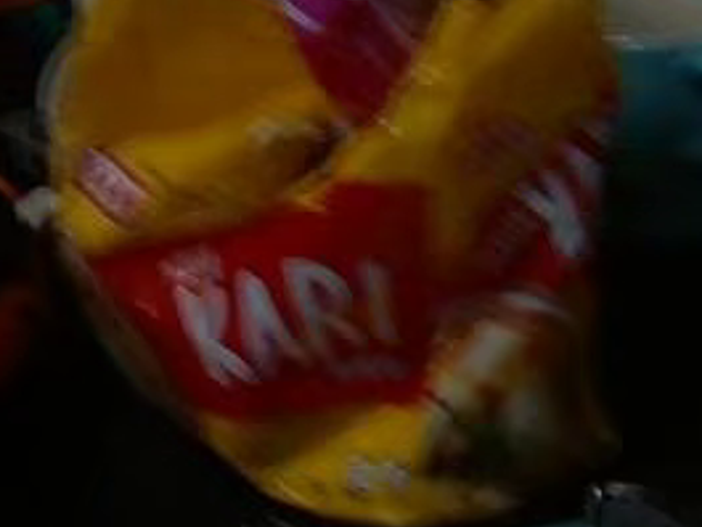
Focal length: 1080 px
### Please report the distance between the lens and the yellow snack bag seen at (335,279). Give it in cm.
I'd estimate 25.8 cm.

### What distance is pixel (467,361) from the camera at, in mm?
Pixel (467,361) sits about 260 mm away.

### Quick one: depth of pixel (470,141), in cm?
25.0 cm, roughly.

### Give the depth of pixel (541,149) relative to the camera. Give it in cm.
Around 26.1 cm.

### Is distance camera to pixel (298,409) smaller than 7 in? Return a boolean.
false

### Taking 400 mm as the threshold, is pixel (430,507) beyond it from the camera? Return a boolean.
false

